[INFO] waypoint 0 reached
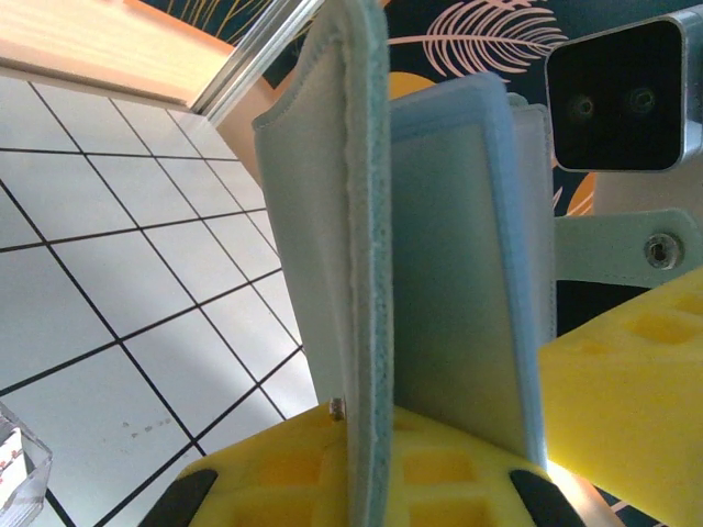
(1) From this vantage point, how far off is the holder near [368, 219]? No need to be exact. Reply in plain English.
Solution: It's about 5 centimeters away.
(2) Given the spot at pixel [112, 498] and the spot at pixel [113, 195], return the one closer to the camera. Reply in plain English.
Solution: The spot at pixel [112, 498] is closest.
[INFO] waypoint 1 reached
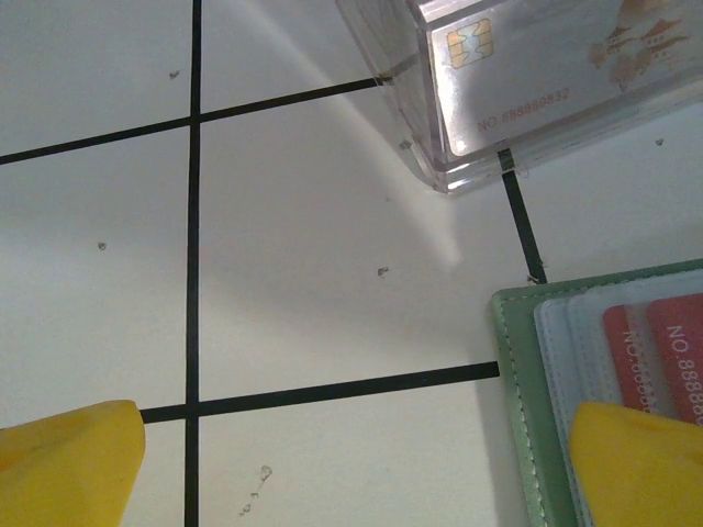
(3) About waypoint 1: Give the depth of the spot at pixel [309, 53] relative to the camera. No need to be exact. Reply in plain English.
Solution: Somewhere near 16 centimeters.
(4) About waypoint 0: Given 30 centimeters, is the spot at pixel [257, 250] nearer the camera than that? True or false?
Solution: False.
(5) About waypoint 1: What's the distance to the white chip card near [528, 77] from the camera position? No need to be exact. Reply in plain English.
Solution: Around 11 centimeters.
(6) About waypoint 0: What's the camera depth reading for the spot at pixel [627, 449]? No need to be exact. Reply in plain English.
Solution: About 8 centimeters.
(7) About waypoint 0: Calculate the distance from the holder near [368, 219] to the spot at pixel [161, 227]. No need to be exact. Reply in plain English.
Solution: 47 centimeters or so.
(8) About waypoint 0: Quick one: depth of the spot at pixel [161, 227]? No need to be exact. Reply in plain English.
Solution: 47 centimeters or so.
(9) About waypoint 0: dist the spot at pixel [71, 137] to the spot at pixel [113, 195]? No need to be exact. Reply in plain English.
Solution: roughly 8 centimeters
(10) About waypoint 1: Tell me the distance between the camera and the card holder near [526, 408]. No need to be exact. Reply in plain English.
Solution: Estimated at 11 centimeters.
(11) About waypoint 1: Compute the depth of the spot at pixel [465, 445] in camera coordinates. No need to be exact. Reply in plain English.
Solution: About 11 centimeters from the camera.
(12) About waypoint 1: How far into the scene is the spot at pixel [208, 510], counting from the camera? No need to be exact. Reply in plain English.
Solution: 11 centimeters from the camera.
